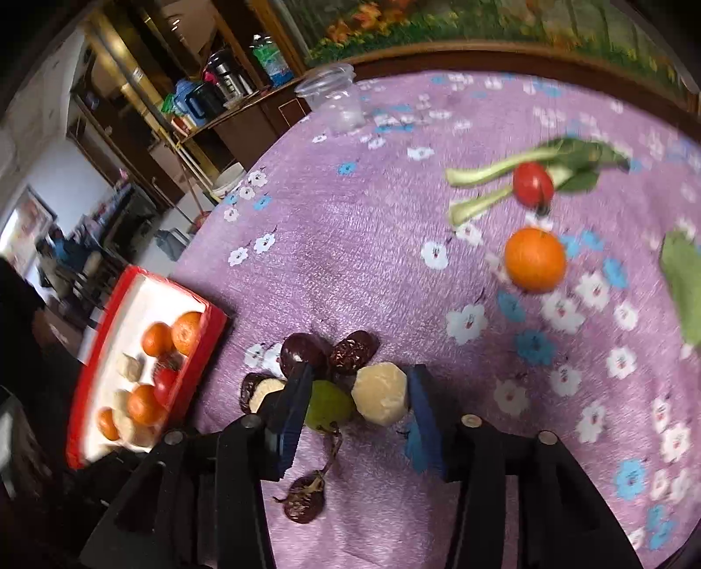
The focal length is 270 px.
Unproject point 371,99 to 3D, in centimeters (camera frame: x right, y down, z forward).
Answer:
(2.2, -32.2, 34.2)

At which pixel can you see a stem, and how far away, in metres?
(318, 482), 0.113 metres

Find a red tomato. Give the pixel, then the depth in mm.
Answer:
[532, 184], 138 mm

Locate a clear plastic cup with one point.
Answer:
(334, 102)

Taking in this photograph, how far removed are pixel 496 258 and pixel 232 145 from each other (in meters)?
1.63

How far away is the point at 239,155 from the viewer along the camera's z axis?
1.32 m

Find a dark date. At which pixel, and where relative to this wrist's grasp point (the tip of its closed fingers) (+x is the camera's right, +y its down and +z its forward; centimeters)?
[352, 347], offset (-0.4, -1.3, 0.8)

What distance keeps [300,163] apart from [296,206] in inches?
3.65

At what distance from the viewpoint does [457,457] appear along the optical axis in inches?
2.47

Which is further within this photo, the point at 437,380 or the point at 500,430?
the point at 437,380

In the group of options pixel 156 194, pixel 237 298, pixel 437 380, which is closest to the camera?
pixel 437 380

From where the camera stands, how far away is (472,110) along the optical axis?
0.25 meters

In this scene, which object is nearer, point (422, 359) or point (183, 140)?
point (422, 359)

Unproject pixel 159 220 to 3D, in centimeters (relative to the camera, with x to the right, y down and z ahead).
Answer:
(-269.6, -110.2, 281.6)

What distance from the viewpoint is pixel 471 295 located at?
0.14 meters

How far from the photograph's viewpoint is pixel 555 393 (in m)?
0.10

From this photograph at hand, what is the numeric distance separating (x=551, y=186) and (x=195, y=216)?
2.76 meters

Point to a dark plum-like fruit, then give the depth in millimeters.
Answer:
(302, 352), 135 millimeters

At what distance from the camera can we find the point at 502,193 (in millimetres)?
166

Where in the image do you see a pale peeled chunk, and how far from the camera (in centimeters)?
(381, 394), 11.5 centimeters

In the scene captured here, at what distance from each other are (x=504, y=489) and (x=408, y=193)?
202mm

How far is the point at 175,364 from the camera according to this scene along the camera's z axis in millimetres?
180

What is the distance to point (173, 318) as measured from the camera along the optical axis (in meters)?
0.22
